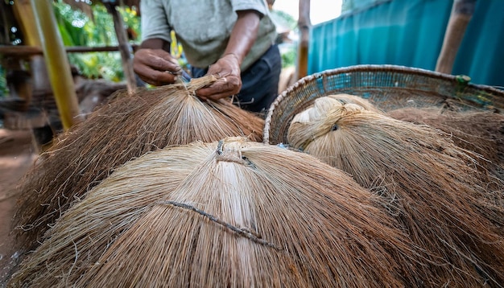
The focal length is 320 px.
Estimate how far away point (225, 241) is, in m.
0.463
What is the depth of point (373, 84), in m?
1.017
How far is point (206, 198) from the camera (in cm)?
50.2
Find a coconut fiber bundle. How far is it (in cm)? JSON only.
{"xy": [121, 146], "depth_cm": 70.9}
